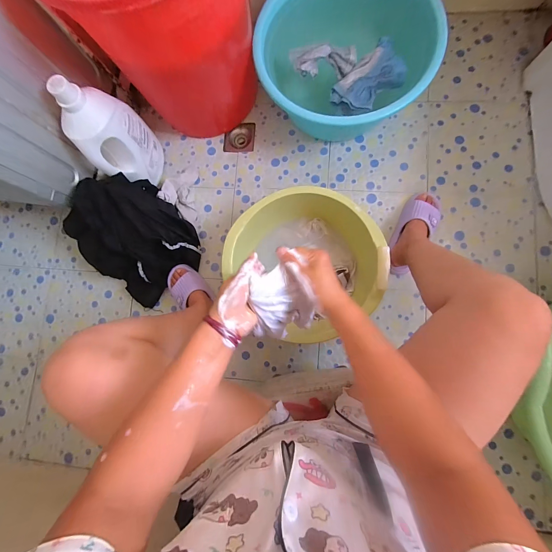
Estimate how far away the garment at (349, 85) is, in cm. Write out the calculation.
Endpoints: (295, 69), (402, 58)
Actual size ~ 28.2 cm
Apparent size = sqrt((402 - 295)**2 + (69 - 58)**2) = 108 px
Focal length ~ 260 px
Depth = focal length * actual size / apparent size = 260 * 28.2 / 108 = 67.9 cm
